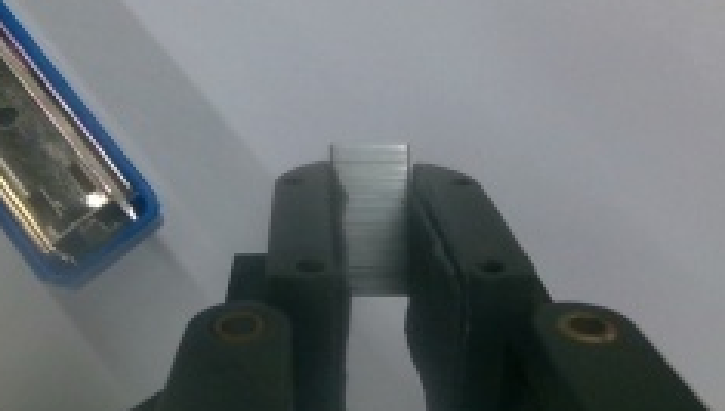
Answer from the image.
In this image, which is closer: the spot at pixel (100, 66) or the spot at pixel (473, 332)?
The spot at pixel (473, 332)
Distance of the spot at pixel (556, 378) from the lens?
6.5cm
From the camera, how far is the spot at pixel (285, 91)?
16.6cm
camera to the spot at pixel (87, 363) distance pls
14.7cm
How far is the spot at pixel (473, 332) located from the spot at pixel (442, 387)?
1.0cm
For this image, determine the depth of the spot at pixel (692, 363).
16.9cm
Along the viewing direction, how far away is the spot at pixel (442, 387)?
8.2cm
distance from the spot at pixel (556, 378) to the spot at pixel (285, 91)?
11.7cm
